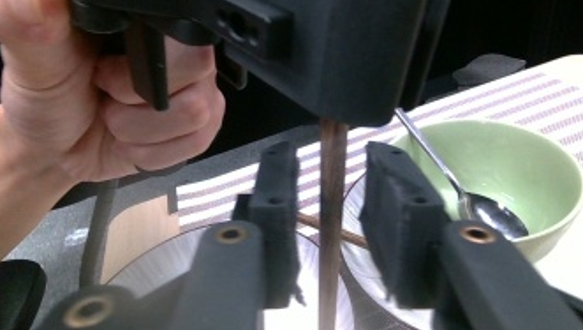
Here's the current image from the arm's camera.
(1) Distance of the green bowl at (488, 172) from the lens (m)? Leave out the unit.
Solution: 0.282
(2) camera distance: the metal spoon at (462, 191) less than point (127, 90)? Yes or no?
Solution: no
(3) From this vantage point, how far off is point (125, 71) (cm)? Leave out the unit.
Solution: 13.7
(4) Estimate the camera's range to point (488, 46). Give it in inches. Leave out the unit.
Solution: 62.5
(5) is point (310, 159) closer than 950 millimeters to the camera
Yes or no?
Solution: yes
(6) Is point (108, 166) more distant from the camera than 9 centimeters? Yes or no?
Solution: yes
